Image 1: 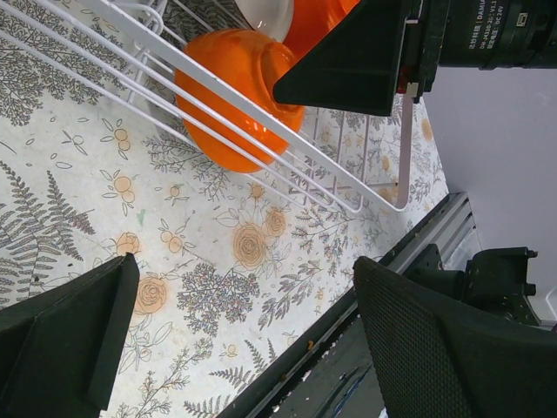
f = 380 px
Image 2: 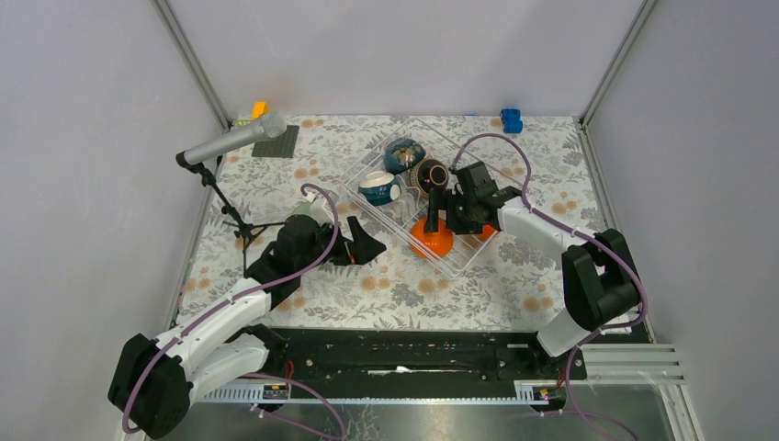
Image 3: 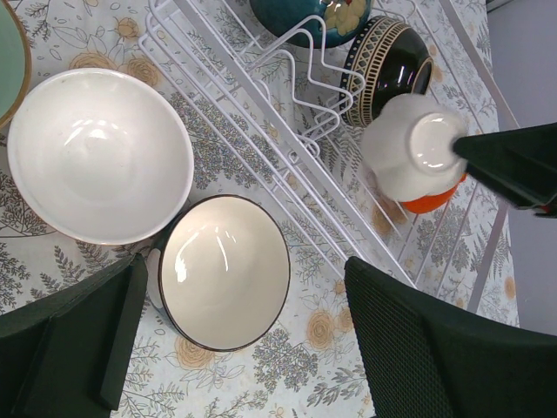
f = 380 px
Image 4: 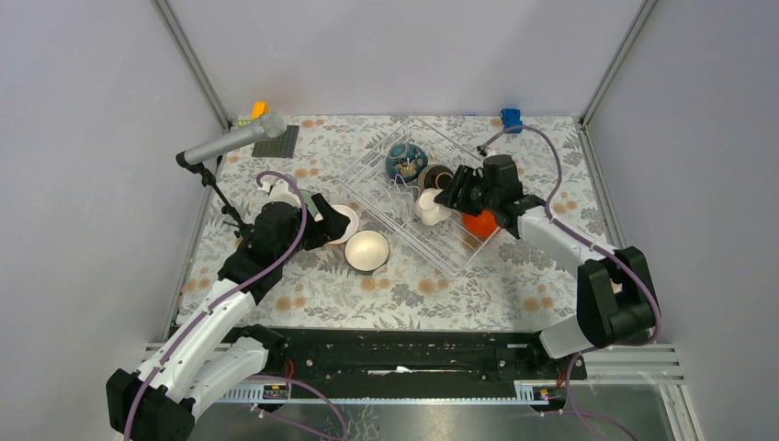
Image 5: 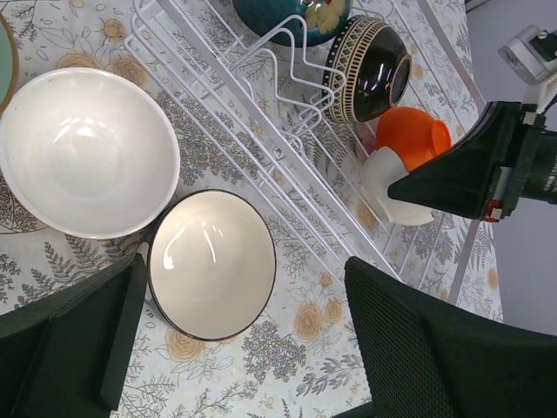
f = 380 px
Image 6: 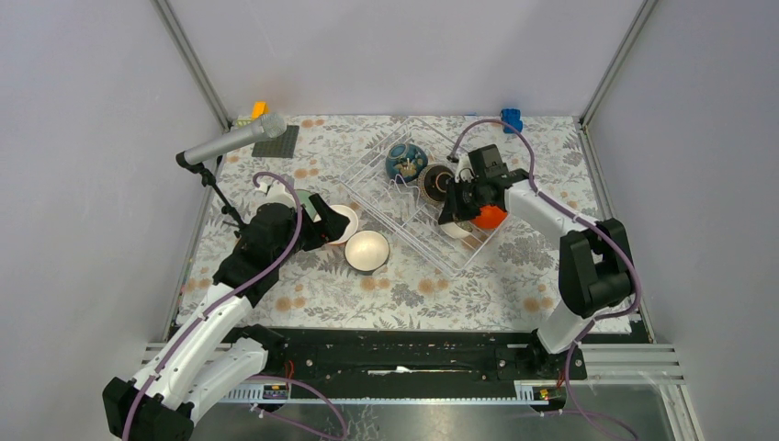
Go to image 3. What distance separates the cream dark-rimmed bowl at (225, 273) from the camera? Approx. 33.8 centimetres
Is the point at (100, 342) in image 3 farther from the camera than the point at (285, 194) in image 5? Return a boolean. False
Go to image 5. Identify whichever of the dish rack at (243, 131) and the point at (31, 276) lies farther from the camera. The dish rack at (243, 131)
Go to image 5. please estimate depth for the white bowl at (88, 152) Approx. 27.9 centimetres
